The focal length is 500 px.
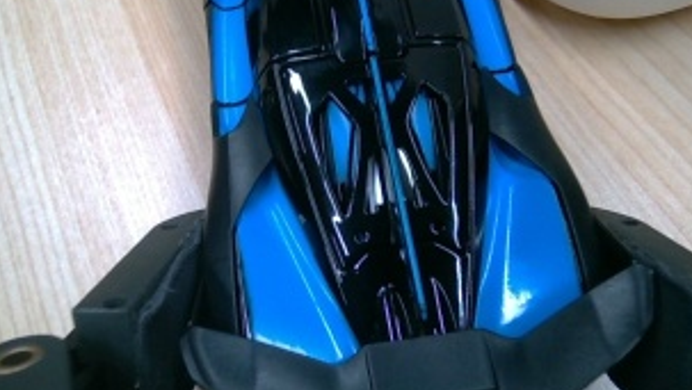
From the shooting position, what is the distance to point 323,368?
6.3 centimetres

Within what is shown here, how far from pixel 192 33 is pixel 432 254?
99 millimetres

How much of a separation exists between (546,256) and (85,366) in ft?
0.213

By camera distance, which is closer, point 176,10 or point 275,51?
point 275,51

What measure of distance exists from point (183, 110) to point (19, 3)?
64 mm

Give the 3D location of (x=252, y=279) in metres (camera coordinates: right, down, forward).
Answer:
(-0.014, 0.012, 0.072)

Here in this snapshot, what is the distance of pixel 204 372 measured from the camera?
2.56 inches

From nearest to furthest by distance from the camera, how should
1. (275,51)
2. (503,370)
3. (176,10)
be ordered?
1. (503,370)
2. (275,51)
3. (176,10)

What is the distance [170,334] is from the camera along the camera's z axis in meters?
0.068

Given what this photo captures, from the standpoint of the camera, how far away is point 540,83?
0.128 m

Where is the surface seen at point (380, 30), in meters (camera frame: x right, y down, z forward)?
(0.006, -0.027, 0.083)

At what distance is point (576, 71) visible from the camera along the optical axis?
129 mm

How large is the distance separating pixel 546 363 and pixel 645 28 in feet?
0.373

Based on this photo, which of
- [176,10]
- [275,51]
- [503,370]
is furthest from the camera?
[176,10]

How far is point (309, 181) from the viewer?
76mm

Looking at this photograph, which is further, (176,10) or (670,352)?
(176,10)

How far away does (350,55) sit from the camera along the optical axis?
0.268 feet

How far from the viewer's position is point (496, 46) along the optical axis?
9.0cm

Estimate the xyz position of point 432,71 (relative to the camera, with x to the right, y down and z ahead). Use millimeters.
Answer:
(14, -20, 82)

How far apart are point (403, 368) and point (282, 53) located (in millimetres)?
53

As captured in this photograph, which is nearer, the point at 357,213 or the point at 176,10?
the point at 357,213

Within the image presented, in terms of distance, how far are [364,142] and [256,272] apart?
0.084 ft

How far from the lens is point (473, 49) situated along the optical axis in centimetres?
8.8
